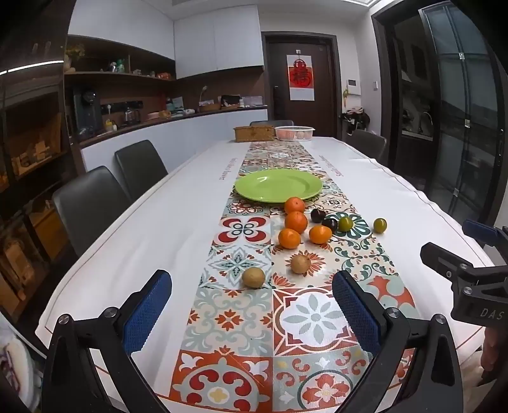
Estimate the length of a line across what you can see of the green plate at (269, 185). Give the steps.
Physical span ≈ 21.5 cm
Opposite edges: (235, 185), (322, 185)
Span in the image = 322 - 235 = 87 px
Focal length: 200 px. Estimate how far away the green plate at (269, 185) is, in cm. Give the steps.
Depth = focal length * physical span / span in the image = 200 * 21.5 / 87 = 49.4 cm
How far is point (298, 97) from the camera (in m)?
2.169
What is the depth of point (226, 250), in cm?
30.6
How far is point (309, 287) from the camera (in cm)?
22.8
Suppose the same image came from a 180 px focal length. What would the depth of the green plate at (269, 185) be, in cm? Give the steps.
Depth = focal length * physical span / span in the image = 180 * 21.5 / 87 = 44.5 cm
